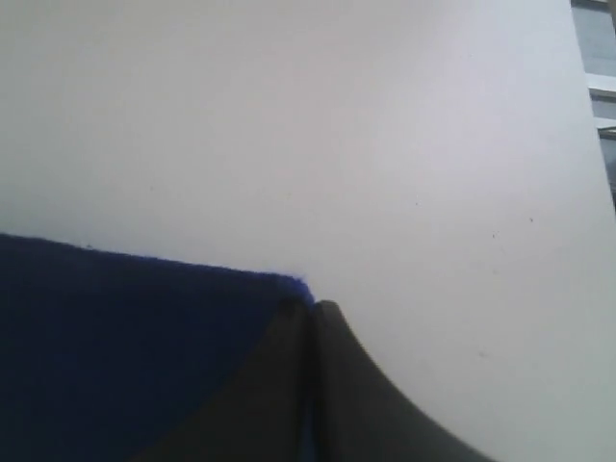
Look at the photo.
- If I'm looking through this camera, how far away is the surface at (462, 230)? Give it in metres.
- It's about 0.364 metres away.
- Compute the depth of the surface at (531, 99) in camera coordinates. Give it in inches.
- Approximately 16.7 inches.
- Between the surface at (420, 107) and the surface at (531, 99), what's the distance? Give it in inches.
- Around 4.2 inches, point to point.
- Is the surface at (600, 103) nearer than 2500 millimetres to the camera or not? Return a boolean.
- True
